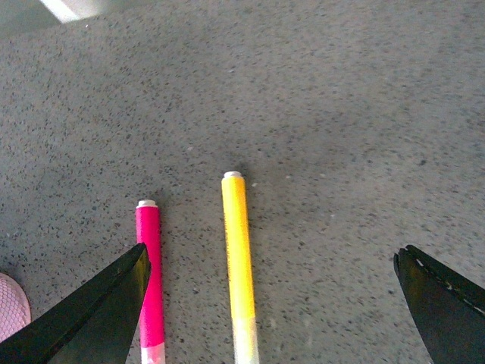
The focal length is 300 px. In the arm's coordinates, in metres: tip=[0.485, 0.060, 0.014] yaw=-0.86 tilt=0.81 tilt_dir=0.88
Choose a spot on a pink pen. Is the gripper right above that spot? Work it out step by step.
Pink pen: pixel (152, 340)
Spot straight below the gripper: (280, 261)
Offset right in the image ~ -0.080 m
Offset up in the image ~ -0.050 m
Image right, in the arm's axes = (cos(yaw), sin(yaw)) = (cos(-0.86), sin(-0.86)) = (0.652, -0.758)
Image up, in the arm's axes = (-sin(yaw), cos(yaw)) = (0.758, 0.652)
Move = offset right * image right + offset up * image up = -0.080 * (0.652, -0.758) + (-0.050) * (0.758, 0.652) = (-0.090, 0.028) m
New position = tip + move = (0.485, 0.060) + (-0.090, 0.028) = (0.395, 0.088) m
Length of the move = sqrt((-0.090)**2 + 0.028**2) = 0.094 m
Lined up (within 0.02 m)? 0.094 >= 0.02, so no
